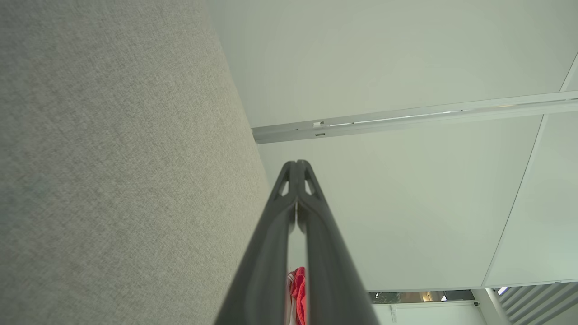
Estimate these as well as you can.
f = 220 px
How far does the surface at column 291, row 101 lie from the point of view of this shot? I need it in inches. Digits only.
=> 28.6
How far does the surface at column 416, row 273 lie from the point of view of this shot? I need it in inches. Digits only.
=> 42.2
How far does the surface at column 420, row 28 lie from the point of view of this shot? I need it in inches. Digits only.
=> 21.9
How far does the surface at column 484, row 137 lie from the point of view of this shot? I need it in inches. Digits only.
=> 26.7
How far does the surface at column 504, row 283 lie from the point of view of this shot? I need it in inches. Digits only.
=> 40.4
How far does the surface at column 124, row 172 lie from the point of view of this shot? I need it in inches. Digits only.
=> 6.1
